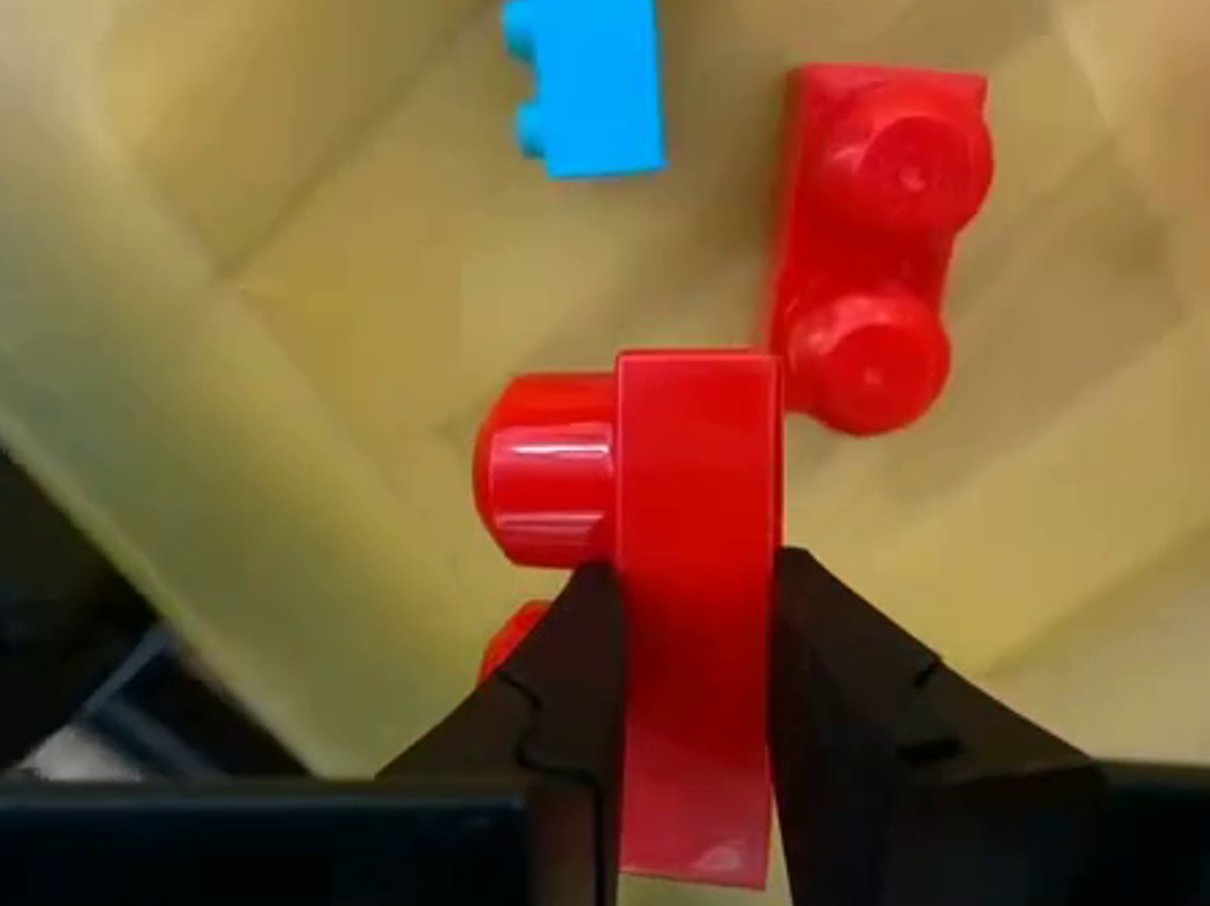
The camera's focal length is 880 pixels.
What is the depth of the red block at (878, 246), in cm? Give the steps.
Actual size ≈ 6.0 cm
Edges: (859, 433), (897, 69)
Size in pixels = sqrt((897 - 859)^2 + (433 - 69)^2) = 366 px
Distance from the camera = focal length * actual size / size in pixels = 880 * 6.0 / 366 = 14.4 cm
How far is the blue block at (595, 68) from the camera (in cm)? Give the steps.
Actual size ≈ 2.0 cm
Edges: (534, 74), (658, 63)
Size in pixels = sqrt((658 - 534)^2 + (74 - 63)^2) = 124 px
Distance from the camera = focal length * actual size / size in pixels = 880 * 2.0 / 124 = 14.2 cm
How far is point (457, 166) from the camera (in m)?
0.179
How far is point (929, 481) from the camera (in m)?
0.197
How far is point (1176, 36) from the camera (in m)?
0.160
